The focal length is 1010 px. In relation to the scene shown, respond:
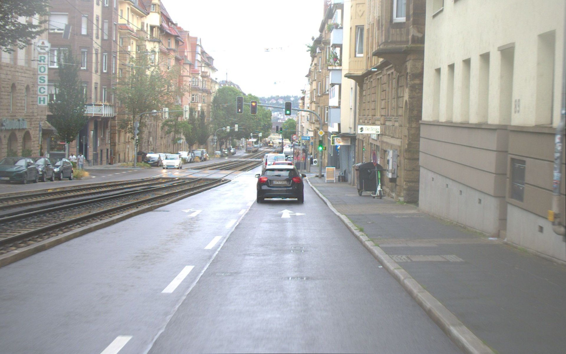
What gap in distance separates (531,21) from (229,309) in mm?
8839

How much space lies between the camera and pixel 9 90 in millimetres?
65750

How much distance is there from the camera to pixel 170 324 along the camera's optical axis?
9.62m

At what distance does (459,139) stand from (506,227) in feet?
18.6

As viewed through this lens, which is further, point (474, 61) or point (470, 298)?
point (474, 61)

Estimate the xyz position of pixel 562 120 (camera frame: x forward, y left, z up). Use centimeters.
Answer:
(1461, -407, 76)

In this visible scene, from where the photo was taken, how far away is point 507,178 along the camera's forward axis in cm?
1874

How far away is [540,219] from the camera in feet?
52.2

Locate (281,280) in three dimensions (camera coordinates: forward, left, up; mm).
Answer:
(13113, 1, -1386)

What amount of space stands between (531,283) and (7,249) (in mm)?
8733

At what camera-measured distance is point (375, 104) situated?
55.8 m

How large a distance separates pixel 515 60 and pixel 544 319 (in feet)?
33.1

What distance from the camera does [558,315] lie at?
9.69 metres

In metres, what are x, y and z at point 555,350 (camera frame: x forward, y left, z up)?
(7.93, -2.15, -1.38)

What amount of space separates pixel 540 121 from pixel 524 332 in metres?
7.95

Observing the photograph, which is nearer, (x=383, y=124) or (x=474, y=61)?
(x=474, y=61)

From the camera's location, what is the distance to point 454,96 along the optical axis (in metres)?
25.3

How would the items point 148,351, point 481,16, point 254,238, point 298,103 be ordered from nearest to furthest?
point 148,351, point 254,238, point 481,16, point 298,103

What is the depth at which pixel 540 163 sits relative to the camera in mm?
15842

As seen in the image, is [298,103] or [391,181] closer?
[391,181]

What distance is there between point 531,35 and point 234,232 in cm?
802

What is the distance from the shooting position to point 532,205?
643 inches

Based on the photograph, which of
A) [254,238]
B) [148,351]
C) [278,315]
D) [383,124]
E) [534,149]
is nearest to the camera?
[148,351]
